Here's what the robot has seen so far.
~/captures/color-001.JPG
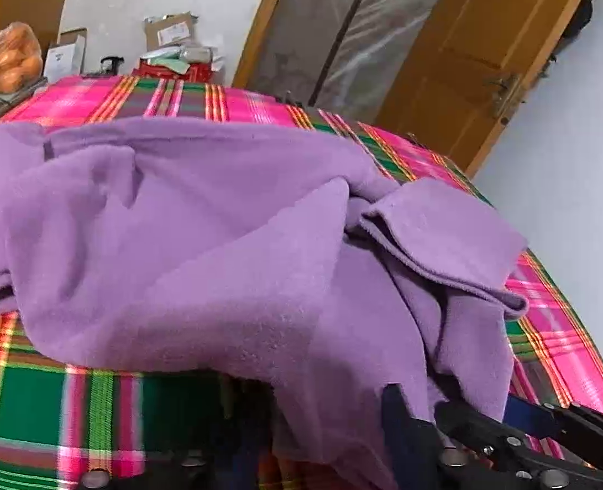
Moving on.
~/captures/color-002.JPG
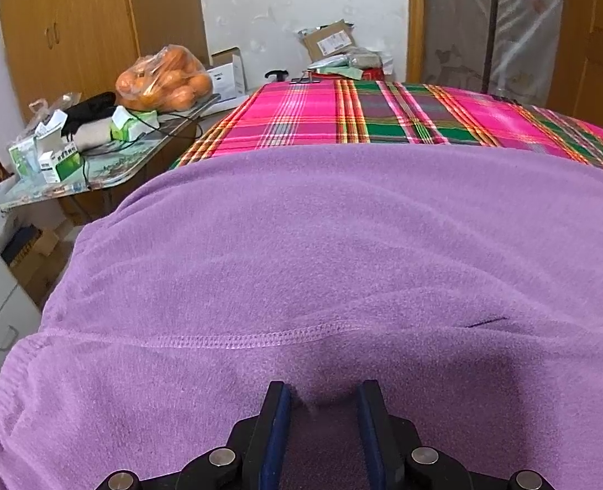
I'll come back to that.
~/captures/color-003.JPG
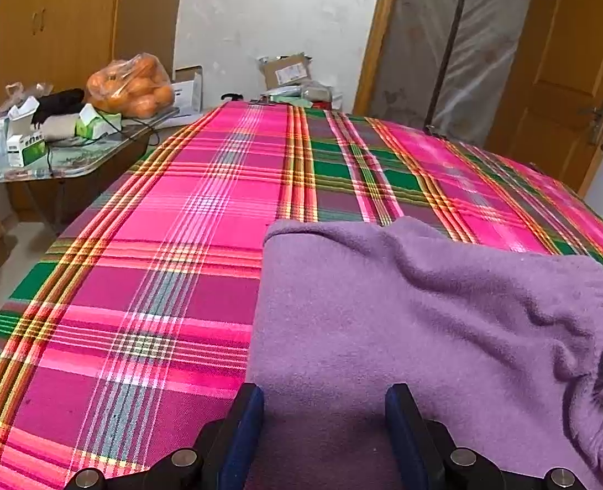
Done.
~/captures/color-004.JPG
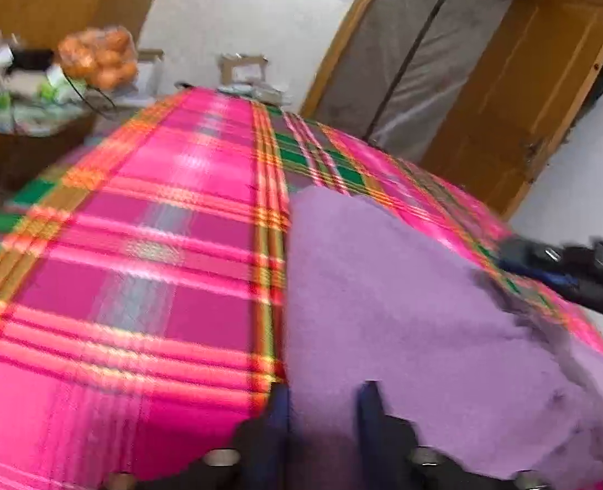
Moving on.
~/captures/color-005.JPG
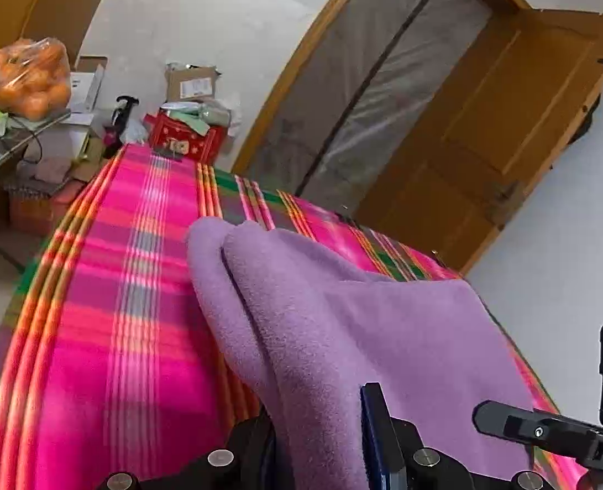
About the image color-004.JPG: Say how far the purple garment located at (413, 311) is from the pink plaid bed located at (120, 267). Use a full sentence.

distance from the purple garment located at (413, 311) to the pink plaid bed located at (120, 267) is roughly 0.158 meters

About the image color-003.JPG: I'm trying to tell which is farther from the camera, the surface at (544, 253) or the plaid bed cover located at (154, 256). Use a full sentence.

Of the surface at (544, 253) and the plaid bed cover located at (154, 256), the more remote from the camera is the surface at (544, 253).

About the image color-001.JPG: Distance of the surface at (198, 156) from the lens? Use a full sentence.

The depth at the surface at (198, 156) is 0.227 meters.

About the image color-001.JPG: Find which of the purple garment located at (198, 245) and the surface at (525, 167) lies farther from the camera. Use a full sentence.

From the camera's viewpoint, the farther of the purple garment located at (198, 245) and the surface at (525, 167) is the surface at (525, 167).

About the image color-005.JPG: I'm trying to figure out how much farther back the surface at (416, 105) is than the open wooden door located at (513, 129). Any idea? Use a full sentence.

The depth gap between the open wooden door located at (513, 129) and the farther surface at (416, 105) is 0.761 meters.

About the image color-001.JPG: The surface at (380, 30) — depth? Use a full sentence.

The depth at the surface at (380, 30) is 1.586 meters.

